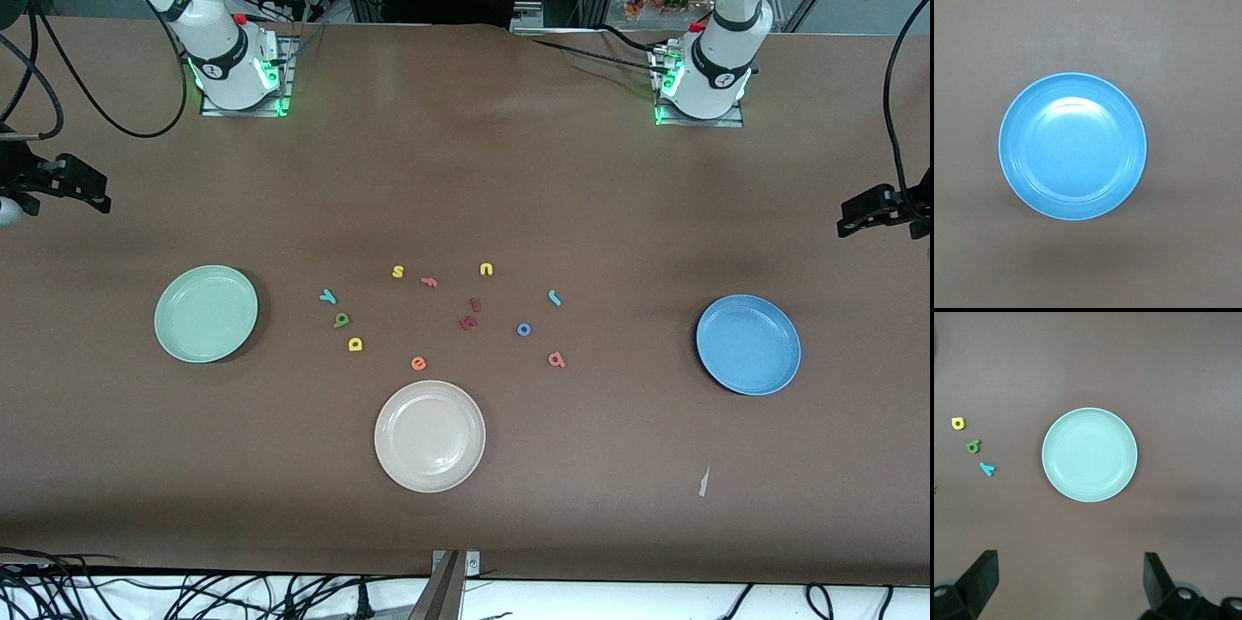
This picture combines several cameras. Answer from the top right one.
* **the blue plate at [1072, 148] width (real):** 8 inches.
